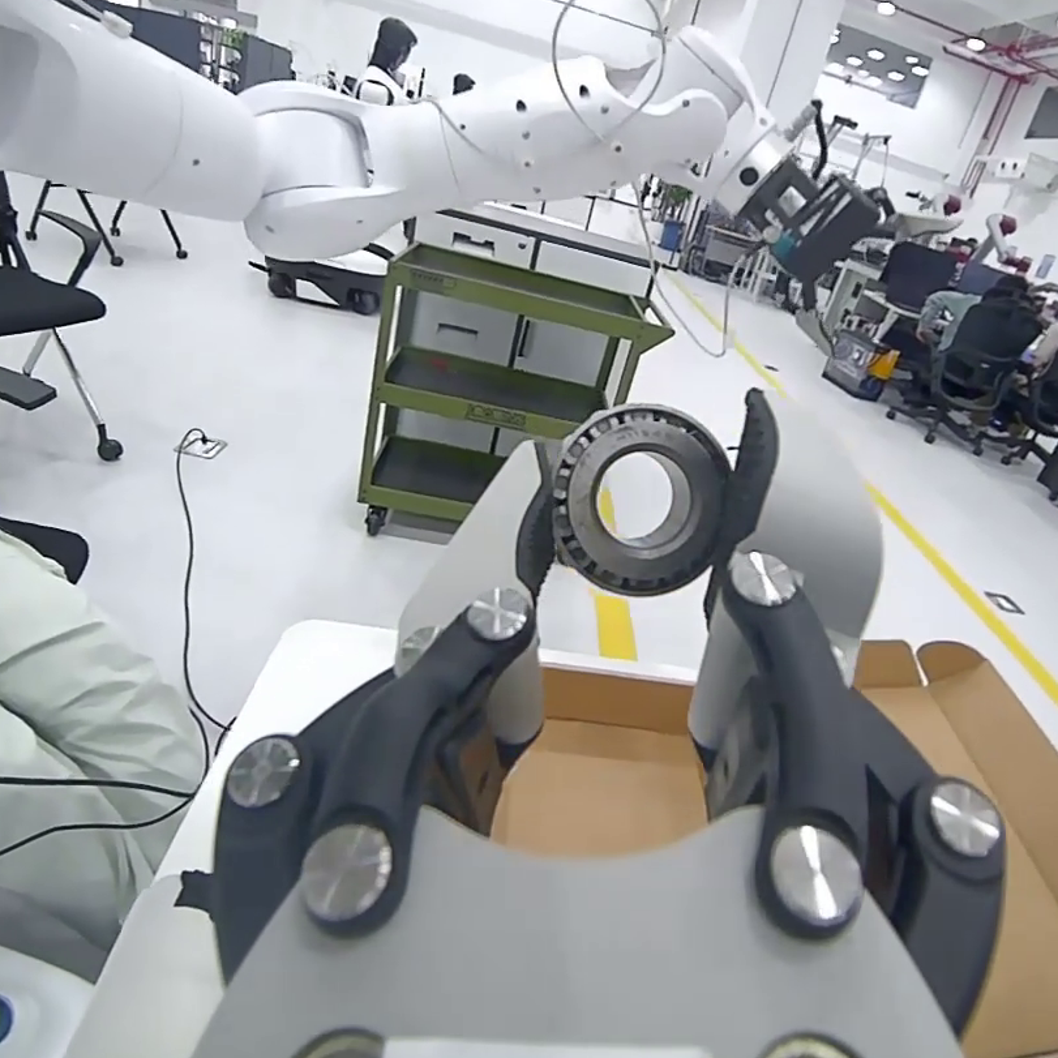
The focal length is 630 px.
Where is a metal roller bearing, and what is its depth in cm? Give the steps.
Pixel: (650, 564)
Edge pixels: (625, 594), (652, 406)
Size in the image = sqrt((652 - 625)**2 + (594 - 406)**2) = 190 px
Physical size ~ 3.8 cm
Depth = focal length * physical size / size in the image = 630 * 3.8 / 190 = 12.6 cm
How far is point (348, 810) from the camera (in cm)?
6.3
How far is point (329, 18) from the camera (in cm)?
554.4
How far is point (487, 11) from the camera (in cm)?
554.6
